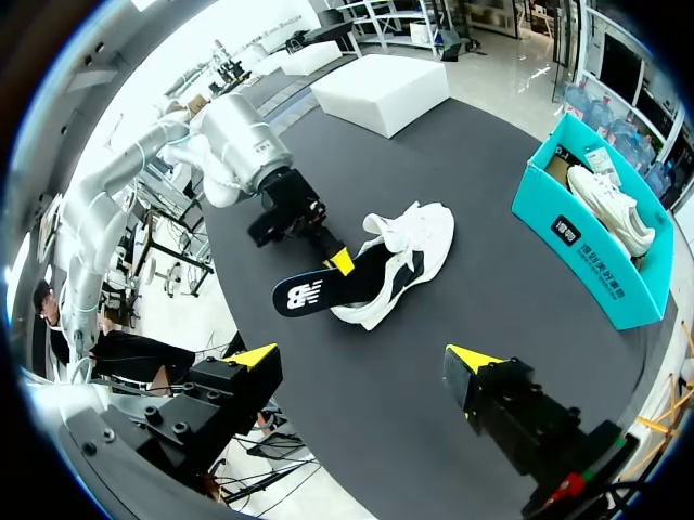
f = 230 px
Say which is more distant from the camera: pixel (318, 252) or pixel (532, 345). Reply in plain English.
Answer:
Comparing pixel (532, 345) and pixel (318, 252), the more distant object is pixel (318, 252).
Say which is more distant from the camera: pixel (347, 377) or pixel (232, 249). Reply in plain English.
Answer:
Comparing pixel (232, 249) and pixel (347, 377), the more distant object is pixel (232, 249).
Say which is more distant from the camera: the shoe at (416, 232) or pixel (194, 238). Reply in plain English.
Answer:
Comparing pixel (194, 238) and the shoe at (416, 232), the more distant object is pixel (194, 238).
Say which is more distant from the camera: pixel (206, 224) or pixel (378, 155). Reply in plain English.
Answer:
Comparing pixel (378, 155) and pixel (206, 224), the more distant object is pixel (206, 224).
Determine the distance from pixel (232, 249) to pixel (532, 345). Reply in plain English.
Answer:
Measured in 3D, the distance from pixel (232, 249) to pixel (532, 345) is 32.7 inches.
